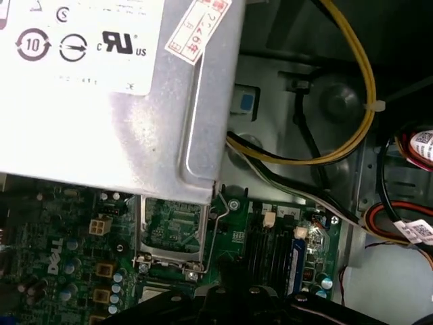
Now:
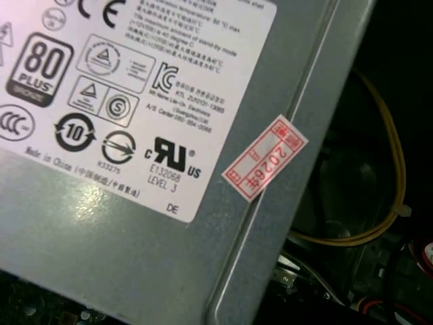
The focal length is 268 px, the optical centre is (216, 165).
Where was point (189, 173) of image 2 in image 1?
[137, 54]
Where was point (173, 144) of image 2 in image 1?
[118, 33]
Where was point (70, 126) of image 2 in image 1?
[28, 40]
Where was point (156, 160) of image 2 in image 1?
[107, 50]
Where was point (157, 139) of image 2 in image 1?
[103, 32]
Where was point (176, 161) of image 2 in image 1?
[124, 47]
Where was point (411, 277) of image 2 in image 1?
[412, 184]
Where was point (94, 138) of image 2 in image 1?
[50, 45]
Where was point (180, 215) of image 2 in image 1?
[137, 90]
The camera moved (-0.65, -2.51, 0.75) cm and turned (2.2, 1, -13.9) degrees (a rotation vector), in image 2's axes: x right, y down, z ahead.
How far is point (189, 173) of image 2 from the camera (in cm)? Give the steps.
In image 1: (137, 54)
Lens distortion: small
With the camera's turn undone = (137, 54) rotated by (-2.2, -1, 13.9) degrees = (161, 49)
Parallax in y = 49 - 173 = -124 px
Pixels from centre = 49 - 165 = -116 px
Depth = (focal length * move down - pixels from centre * move ahead) / parallax = (268 * (-2.51) - (-116) * 0.75) / (-124) = (-672.68 - (-87)) / (-124) = -585.68 / (-124) = 4.7 cm
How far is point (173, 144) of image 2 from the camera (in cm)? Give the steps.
In image 1: (118, 33)
Lens distortion: small
With the camera's turn undone = (118, 33) rotated by (-2.2, -1, 13.9) degrees = (148, 25)
Parallax in y = 25 - 144 = -119 px
Pixels from centre = 25 - 165 = -140 px
Depth = (focal length * move down - pixels from centre * move ahead) / parallax = (268 * (-2.51) - (-140) * 0.75) / (-119) = (-672.68 - (-105)) / (-119) = -567.68 / (-119) = 4.8 cm
